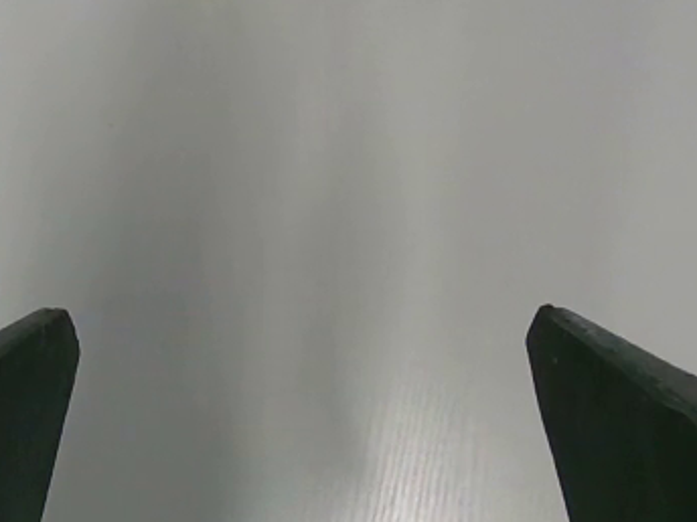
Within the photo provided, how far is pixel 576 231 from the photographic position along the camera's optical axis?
34.3 cm

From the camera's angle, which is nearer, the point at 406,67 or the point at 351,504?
the point at 351,504

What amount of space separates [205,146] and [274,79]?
4.3 centimetres

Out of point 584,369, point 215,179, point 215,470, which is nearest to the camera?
point 584,369

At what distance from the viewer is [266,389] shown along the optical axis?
32.2cm

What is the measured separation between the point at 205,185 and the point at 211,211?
12 mm

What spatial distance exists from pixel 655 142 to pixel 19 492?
1.019 feet

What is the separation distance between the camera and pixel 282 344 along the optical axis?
0.325 meters

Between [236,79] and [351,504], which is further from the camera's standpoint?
[236,79]

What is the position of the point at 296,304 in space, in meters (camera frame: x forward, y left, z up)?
(0.329, 0.022, -0.018)

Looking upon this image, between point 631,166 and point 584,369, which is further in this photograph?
point 631,166

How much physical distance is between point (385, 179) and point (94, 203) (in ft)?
0.408

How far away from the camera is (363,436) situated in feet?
1.055

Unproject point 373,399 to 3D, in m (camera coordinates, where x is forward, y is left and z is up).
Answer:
(0.324, -0.010, -0.056)

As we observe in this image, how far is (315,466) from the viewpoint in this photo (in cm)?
31.8

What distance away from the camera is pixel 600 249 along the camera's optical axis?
1.125 ft

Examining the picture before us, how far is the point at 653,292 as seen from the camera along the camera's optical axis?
0.341 m

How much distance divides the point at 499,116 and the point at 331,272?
0.102m

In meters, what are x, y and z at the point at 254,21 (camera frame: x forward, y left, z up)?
(0.349, 0.042, 0.107)

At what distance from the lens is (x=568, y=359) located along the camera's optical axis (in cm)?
13.2

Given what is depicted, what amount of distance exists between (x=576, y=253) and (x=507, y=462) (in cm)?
9.2

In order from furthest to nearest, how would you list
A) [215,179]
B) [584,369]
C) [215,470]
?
[215,179] > [215,470] > [584,369]

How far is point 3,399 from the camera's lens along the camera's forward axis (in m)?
0.113
